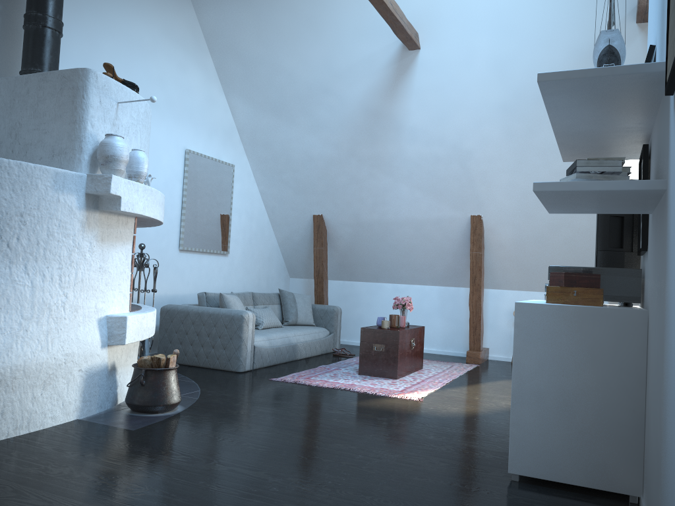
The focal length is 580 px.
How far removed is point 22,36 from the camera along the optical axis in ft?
16.2

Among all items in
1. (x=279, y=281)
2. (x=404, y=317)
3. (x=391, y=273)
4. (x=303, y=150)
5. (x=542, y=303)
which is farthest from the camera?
(x=279, y=281)

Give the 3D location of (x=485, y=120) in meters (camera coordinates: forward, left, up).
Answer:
(6.51, -1.65, 1.47)

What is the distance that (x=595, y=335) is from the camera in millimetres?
2889

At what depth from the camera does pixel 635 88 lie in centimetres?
236

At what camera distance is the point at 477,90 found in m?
6.33

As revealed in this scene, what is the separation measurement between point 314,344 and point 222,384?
86.9 inches

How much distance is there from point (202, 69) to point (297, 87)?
3.88ft

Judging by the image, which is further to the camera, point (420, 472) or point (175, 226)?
point (175, 226)

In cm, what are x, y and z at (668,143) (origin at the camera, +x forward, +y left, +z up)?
(215, -121, 40)

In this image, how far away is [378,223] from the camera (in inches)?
313

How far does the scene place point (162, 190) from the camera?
655 centimetres

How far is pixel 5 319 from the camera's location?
131 inches

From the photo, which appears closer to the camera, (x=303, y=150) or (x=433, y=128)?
(x=433, y=128)

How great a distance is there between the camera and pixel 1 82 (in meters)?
4.21

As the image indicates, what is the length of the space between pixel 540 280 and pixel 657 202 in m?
5.31

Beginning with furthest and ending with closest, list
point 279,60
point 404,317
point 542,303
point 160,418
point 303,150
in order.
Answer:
point 303,150 → point 279,60 → point 404,317 → point 160,418 → point 542,303

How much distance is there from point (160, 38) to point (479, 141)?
3.75 m

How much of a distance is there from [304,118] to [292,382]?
346 centimetres

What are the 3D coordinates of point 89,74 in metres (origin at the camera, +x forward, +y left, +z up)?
(3.91, 1.65, 1.19)

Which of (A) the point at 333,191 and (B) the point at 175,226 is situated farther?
(A) the point at 333,191

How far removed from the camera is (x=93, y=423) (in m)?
3.68

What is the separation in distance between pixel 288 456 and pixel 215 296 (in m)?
3.48
